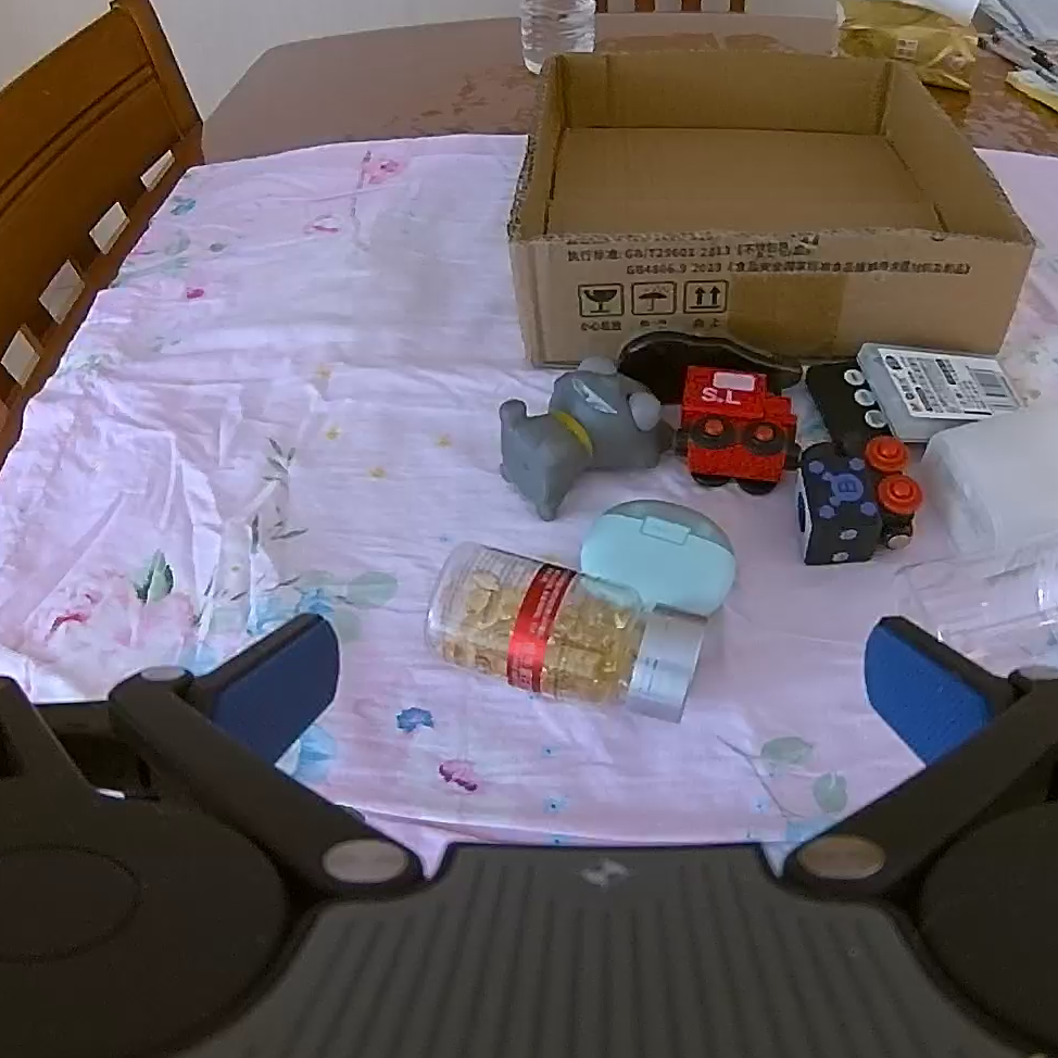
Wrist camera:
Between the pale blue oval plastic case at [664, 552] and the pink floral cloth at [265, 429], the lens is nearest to the pale blue oval plastic case.
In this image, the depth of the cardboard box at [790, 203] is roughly 48.0 cm.
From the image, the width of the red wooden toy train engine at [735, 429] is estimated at 4.7 cm.
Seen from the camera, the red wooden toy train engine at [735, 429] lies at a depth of 33.5 cm.
